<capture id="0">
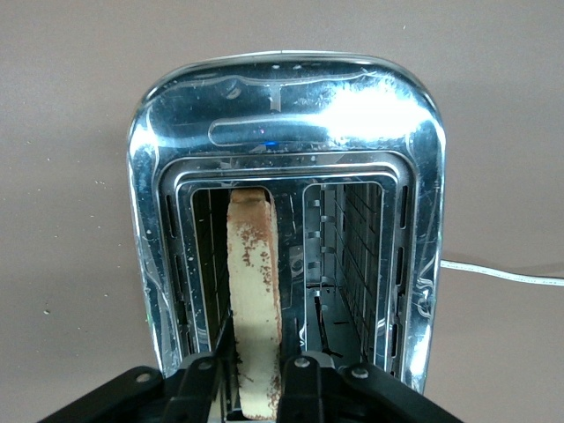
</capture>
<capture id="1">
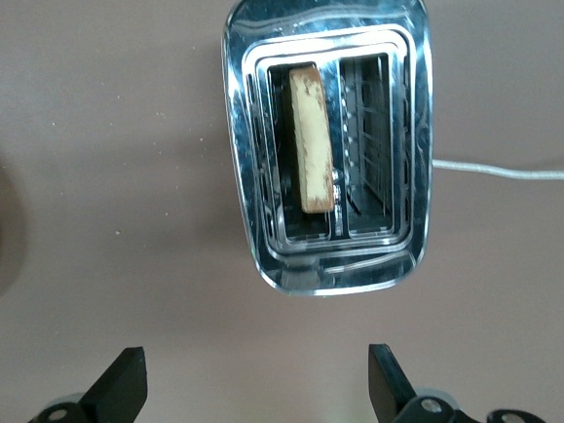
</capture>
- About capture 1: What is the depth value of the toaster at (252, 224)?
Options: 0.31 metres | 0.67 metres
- 0.31 metres
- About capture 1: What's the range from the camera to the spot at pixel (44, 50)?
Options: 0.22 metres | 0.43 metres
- 0.43 metres
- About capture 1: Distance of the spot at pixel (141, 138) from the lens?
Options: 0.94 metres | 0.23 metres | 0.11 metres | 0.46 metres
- 0.46 metres
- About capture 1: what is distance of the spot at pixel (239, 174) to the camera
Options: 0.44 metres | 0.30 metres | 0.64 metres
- 0.30 metres
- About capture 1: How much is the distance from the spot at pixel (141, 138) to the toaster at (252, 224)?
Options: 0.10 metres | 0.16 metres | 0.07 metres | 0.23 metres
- 0.23 metres
